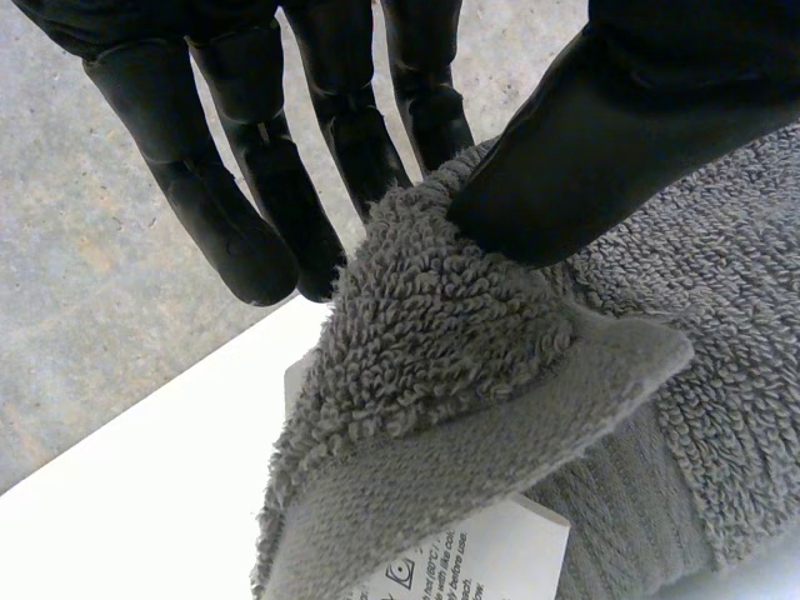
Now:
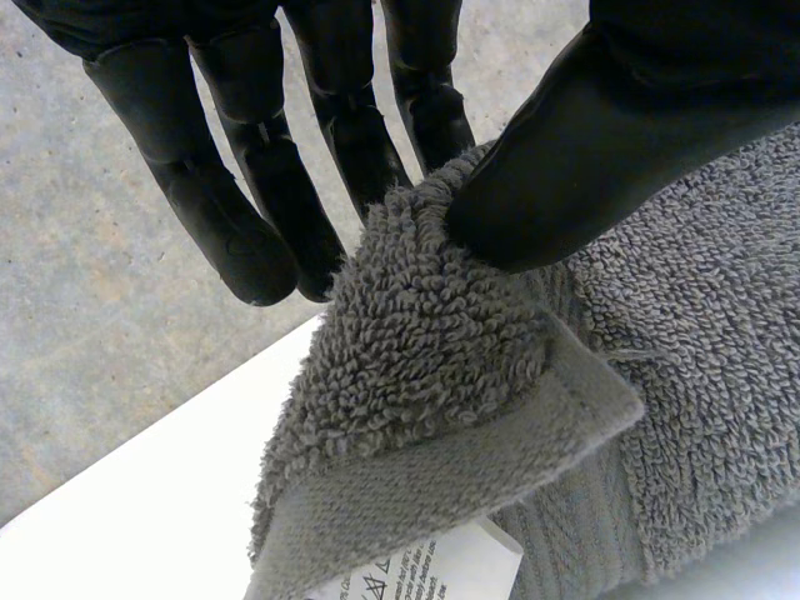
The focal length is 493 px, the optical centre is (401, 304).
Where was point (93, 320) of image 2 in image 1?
[82, 288]
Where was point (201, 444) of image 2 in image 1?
[197, 413]
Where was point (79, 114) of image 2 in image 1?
[61, 70]
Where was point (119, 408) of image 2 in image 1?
[112, 379]
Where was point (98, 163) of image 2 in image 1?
[83, 122]
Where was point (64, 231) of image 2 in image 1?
[50, 195]
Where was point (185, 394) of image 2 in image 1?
[181, 365]
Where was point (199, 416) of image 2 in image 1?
[194, 387]
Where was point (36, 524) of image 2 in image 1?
[29, 497]
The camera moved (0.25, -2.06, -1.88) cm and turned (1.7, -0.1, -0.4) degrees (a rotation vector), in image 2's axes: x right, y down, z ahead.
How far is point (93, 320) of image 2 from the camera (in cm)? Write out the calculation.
Match in image 1: (82, 288)
Lens distortion: small
With the camera's turn undone = (82, 288) rotated by (-1.7, 0.1, 0.4) degrees = (83, 300)
Disparity in y = 300 - 320 = -20 px
Pixels from centre = 300 - 304 = -4 px
Depth = (focal length * move down - pixels from centre * move ahead) / disparity = (493 * (-2.06) - (-4) * (-1.88)) / (-20) = (-1015.58 - 7.52) / (-20) = -1023.1 / (-20) = 51.2 cm
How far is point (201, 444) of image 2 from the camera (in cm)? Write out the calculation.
Match in image 1: (197, 413)
Lens distortion: small
With the camera's turn undone = (197, 413) rotated by (-1.7, 0.1, 0.4) degrees = (196, 427)
Disparity in y = 427 - 444 = -17 px
Pixels from centre = 427 - 304 = 123 px
Depth = (focal length * move down - pixels from centre * move ahead) / disparity = (493 * (-2.06) - 123 * (-1.88)) / (-17) = (-1015.58 - (-231.24)) / (-17) = -784.34 / (-17) = 46.1 cm
